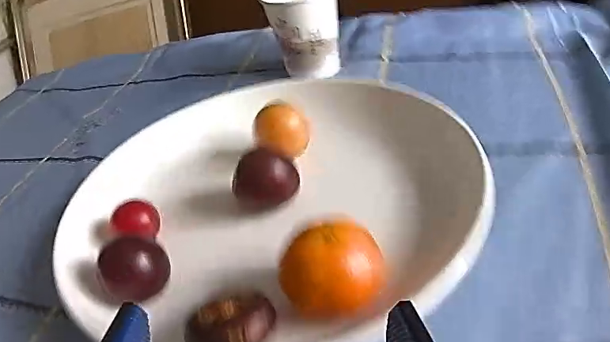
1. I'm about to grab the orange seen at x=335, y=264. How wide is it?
~4.6 centimeters.
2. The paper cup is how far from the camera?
~42.0 centimeters.
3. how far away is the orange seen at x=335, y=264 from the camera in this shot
~20.5 centimeters.
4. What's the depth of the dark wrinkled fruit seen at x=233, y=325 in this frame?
~20.2 centimeters.
